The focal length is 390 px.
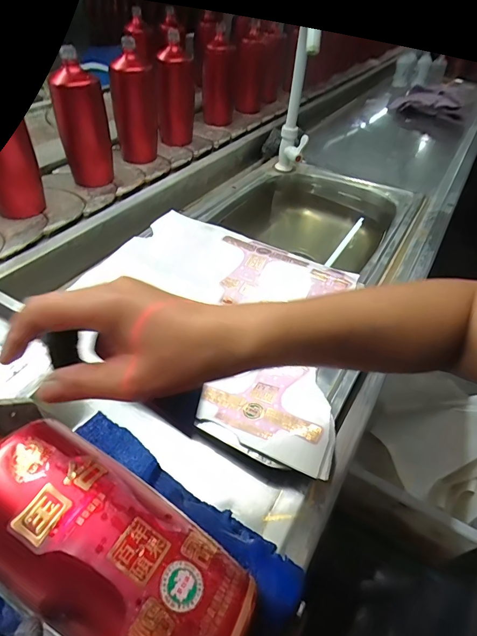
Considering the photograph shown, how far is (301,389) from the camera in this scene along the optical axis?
398 mm

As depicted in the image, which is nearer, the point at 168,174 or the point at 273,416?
the point at 273,416

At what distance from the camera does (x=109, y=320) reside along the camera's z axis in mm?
220

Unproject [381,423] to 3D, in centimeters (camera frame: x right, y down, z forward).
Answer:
(30.3, 22.3, 82.7)

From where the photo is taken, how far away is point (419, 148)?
4.171ft

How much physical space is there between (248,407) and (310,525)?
0.120 metres

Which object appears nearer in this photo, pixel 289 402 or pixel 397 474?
pixel 289 402

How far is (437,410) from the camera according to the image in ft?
2.619

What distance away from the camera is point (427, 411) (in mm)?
801

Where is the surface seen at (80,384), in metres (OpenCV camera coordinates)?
(-0.090, 0.038, 0.223)

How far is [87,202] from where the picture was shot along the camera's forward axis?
0.687 meters

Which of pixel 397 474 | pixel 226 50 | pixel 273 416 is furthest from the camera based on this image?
pixel 226 50

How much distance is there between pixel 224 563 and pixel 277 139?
2.959ft

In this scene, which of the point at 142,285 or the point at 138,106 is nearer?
the point at 142,285

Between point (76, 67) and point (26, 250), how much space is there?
31.5 cm

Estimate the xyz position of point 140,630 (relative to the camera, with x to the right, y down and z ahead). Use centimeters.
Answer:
(-4.7, 15.1, 18.9)

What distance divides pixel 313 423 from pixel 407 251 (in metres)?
0.404

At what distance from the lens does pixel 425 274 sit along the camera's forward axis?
0.609m

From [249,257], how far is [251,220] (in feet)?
1.495

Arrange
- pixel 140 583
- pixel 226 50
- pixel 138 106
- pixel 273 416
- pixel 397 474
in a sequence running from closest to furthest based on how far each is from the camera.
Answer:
pixel 140 583 < pixel 273 416 < pixel 138 106 < pixel 397 474 < pixel 226 50

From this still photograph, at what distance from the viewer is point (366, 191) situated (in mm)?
843

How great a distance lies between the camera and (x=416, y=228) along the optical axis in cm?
73.3

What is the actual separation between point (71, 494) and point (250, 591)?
117 millimetres
